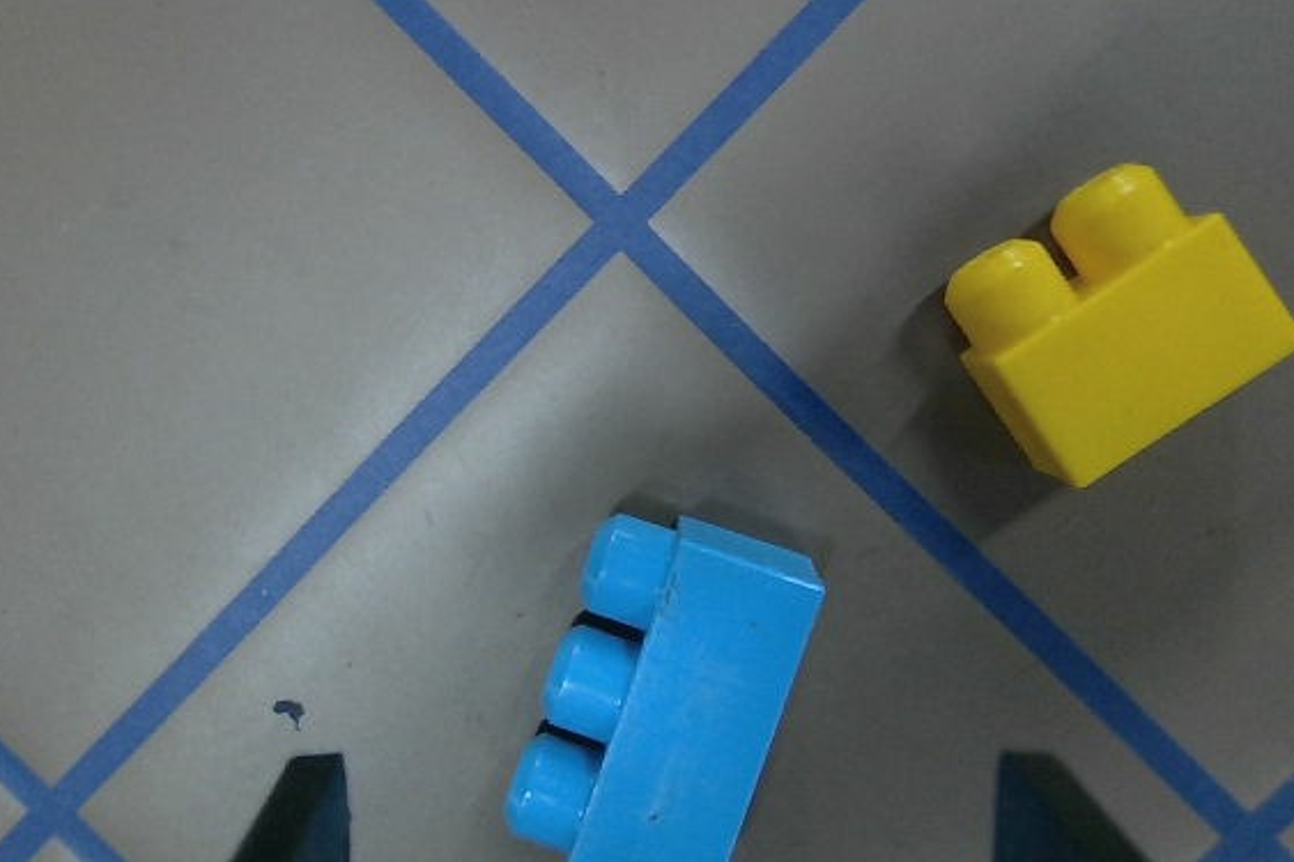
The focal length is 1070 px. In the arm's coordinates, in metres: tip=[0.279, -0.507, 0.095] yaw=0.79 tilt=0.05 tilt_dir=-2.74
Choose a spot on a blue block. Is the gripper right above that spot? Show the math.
Blue block: at (674, 711)
Going straight down, the gripper lands at: (669, 584)
Offset right in the picture ≈ 0.001 m
Offset up in the picture ≈ -0.032 m
Picture right, in the arm's axes = (cos(yaw), sin(yaw)) = (cos(0.79), sin(0.79)) = (0.704, 0.710)
Picture up, in the arm's axes = (-sin(yaw), cos(yaw)) = (-0.710, 0.704)
Move = offset right * picture right + offset up * picture up = 0.001 * (0.704, 0.710) + (-0.032) * (-0.710, 0.704) = (0.023, -0.022) m
Target = tip + move = (0.279, -0.507) + (0.023, -0.022) = (0.302, -0.529) m
Distance to move = sqrt(0.023^2 + (-0.022)^2) = 0.032 m
Lined up (within 0.02 m)? 0.032 >= 0.02, so no
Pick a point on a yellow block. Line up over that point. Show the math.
Yellow block: at (1099, 362)
Going straight down, the gripper lands at: (669, 584)
Offset right in the picture ≈ 0.102 m
Offset up in the picture ≈ 0.052 m
Picture right, in the arm's axes = (cos(yaw), sin(yaw)) = (cos(0.79), sin(0.79)) = (0.704, 0.710)
Picture up, in the arm's axes = (-sin(yaw), cos(yaw)) = (-0.710, 0.704)
Move = offset right * picture right + offset up * picture up = 0.102 * (0.704, 0.710) + 0.052 * (-0.710, 0.704) = (0.035, 0.109) m
Target = tip + move = (0.279, -0.507) + (0.035, 0.109) = (0.314, -0.398) m
Distance to move = sqrt(0.035^2 + 0.109^2) = 0.114 m
Already lined up (within 0.02 m)? 0.114 >= 0.02, so no
